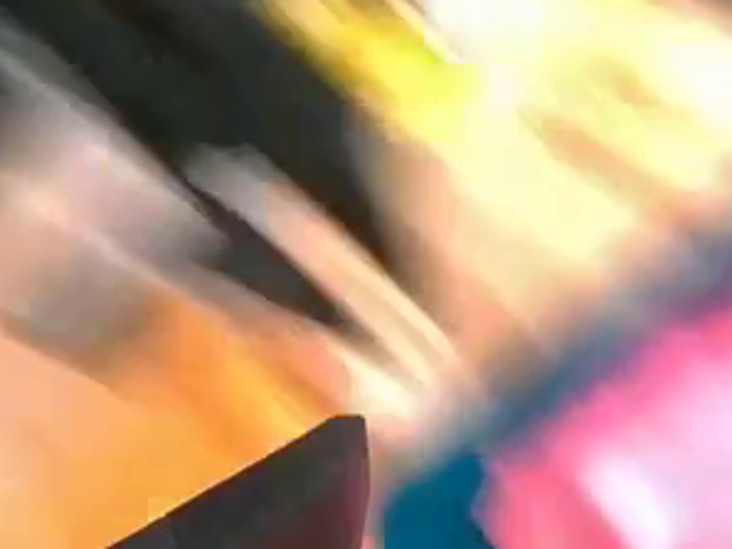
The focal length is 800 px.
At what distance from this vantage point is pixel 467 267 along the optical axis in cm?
46.4

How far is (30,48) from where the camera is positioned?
249mm

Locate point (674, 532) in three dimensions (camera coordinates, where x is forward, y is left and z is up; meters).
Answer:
(0.293, -0.120, -0.101)

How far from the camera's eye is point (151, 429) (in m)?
0.524

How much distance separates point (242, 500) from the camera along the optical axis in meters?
0.080

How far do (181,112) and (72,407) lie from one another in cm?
35.9

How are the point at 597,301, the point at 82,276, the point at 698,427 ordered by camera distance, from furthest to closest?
the point at 82,276, the point at 597,301, the point at 698,427

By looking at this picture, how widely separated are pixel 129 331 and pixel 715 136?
1.245ft

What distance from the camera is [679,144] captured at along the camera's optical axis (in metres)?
0.431

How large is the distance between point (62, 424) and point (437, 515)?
275 millimetres

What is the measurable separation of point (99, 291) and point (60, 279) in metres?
0.044

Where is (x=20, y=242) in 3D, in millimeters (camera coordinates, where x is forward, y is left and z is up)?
(634, 242, 22)

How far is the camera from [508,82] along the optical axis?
50.0 cm

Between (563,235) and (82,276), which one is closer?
(563,235)

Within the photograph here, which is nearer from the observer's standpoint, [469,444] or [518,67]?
[469,444]

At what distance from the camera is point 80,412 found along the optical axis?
557 mm

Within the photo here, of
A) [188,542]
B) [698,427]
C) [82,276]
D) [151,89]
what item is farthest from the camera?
[82,276]

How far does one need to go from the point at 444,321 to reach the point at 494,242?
0.054 meters

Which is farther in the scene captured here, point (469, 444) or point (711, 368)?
point (469, 444)

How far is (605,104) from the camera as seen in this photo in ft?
1.516

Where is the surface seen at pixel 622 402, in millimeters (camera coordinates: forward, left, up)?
(323, -108, -54)

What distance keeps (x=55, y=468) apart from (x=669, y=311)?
1.299 feet

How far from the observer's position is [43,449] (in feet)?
1.835
